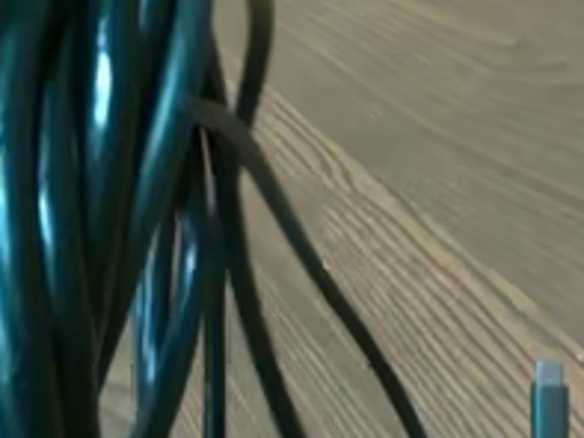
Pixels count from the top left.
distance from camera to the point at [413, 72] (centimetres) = 60
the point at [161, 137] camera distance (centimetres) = 9
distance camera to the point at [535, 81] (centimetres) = 55
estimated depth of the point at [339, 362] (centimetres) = 44
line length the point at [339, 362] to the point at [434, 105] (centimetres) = 18
